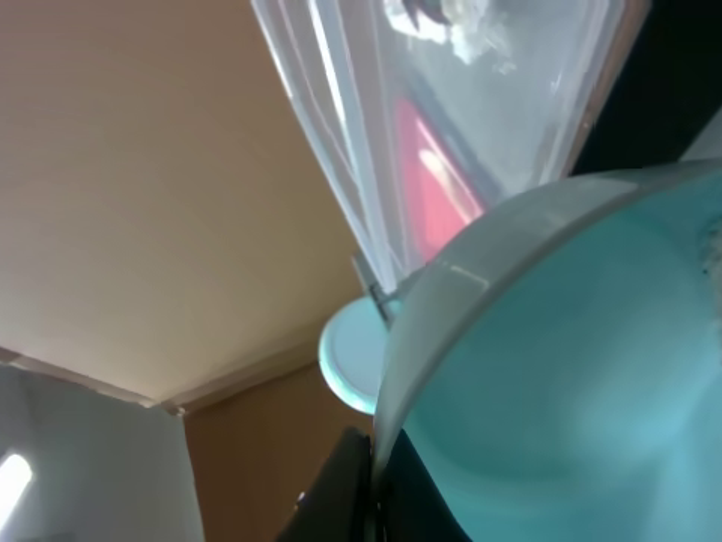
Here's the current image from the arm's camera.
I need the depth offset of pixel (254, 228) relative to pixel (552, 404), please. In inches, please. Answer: 28.6 inches
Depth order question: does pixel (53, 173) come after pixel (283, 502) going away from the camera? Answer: no
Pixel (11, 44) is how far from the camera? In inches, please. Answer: 19.6 inches
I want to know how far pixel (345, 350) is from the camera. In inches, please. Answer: 24.5 inches
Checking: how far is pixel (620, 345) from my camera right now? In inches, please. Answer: 5.9 inches
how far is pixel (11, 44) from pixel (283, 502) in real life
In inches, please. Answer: 42.5 inches
